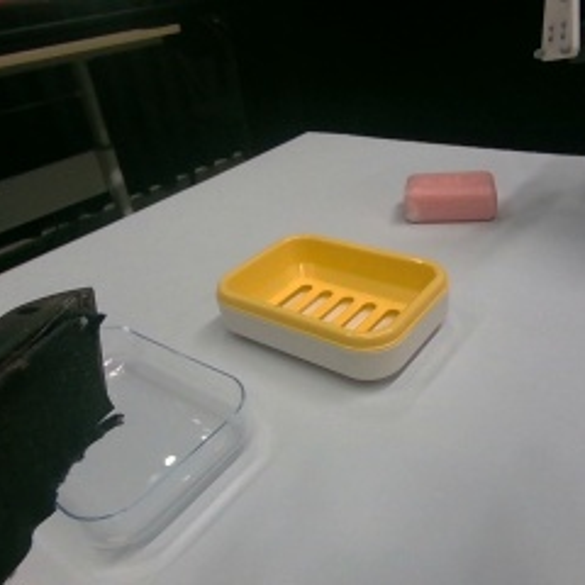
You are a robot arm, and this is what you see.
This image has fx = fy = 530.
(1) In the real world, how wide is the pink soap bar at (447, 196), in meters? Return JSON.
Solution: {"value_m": 0.040}
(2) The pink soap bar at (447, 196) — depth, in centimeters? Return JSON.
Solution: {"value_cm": 44.3}
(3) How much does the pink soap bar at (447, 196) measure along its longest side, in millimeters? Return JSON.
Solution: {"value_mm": 74}
